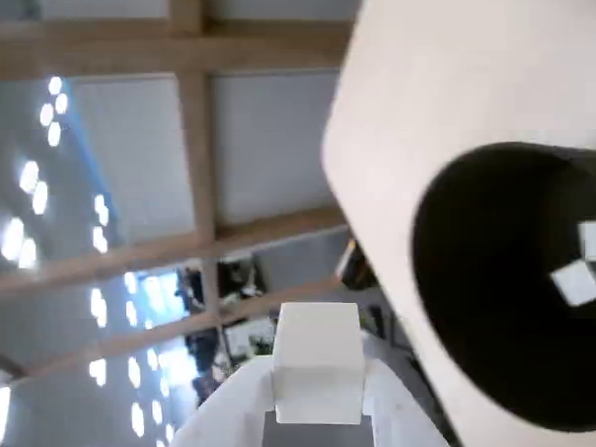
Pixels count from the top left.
Prompt: Where along the depth axis is the point at column 500, row 236, counting from the camera, in cm? Format: JSON
Response: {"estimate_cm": 24.7}

Prompt: Tell me how far into the scene the point at column 553, row 183 sits, measured from the camera. Use cm. Format: JSON
Response: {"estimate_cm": 23.2}

Prompt: What depth does the camera see the point at column 515, row 198 at, in cm? Format: JSON
Response: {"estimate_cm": 23.7}

